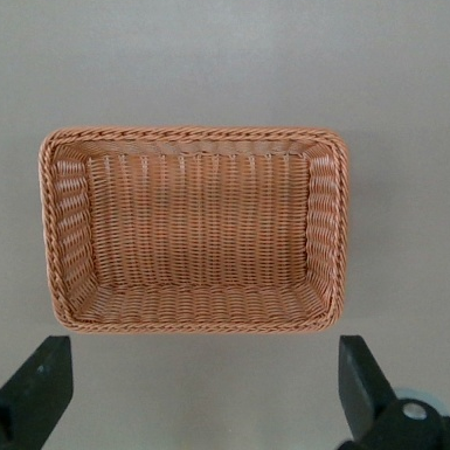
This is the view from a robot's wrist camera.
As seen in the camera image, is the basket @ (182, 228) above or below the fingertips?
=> In the camera image, the basket @ (182, 228) is above the fingertips.
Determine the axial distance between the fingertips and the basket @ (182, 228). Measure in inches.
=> Still 15.9in.
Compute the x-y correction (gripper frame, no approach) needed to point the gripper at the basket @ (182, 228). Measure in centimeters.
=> It's 5.6cm to the left and 4.1cm down in the gripper's frame.
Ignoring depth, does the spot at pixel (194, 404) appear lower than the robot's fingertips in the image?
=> Yes.
